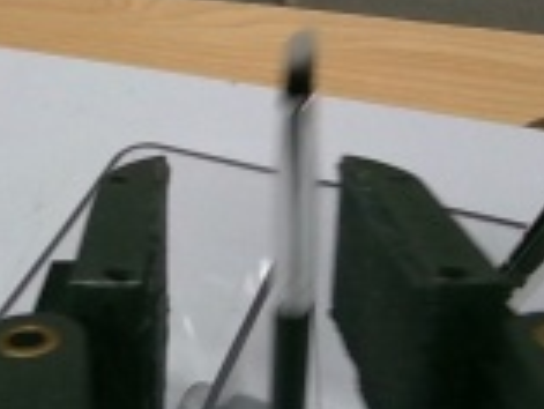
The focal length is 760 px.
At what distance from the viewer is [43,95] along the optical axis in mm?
355

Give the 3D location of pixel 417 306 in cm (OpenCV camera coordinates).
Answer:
(1.4, 1.0, 7.8)

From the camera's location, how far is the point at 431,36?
395mm

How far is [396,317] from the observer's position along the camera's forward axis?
0.084 m

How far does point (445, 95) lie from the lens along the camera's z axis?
0.362 meters

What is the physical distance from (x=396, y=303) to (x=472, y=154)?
0.232 m

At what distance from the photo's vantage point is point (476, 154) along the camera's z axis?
305mm

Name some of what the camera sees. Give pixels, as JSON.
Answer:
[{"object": "thin dark-handled makeup brush", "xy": [296, 261]}]

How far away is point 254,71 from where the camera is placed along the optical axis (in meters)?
0.387

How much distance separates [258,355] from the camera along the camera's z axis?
5.67 inches

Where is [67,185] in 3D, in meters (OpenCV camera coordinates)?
(-0.086, -0.008, 0.310)

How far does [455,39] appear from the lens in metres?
0.392

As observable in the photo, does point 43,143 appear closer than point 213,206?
No

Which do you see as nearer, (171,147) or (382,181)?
(382,181)

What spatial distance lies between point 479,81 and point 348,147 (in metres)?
0.094

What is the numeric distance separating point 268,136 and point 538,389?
0.259m

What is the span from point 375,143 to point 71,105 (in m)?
0.143

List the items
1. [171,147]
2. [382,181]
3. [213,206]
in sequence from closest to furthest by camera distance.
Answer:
[382,181] → [213,206] → [171,147]
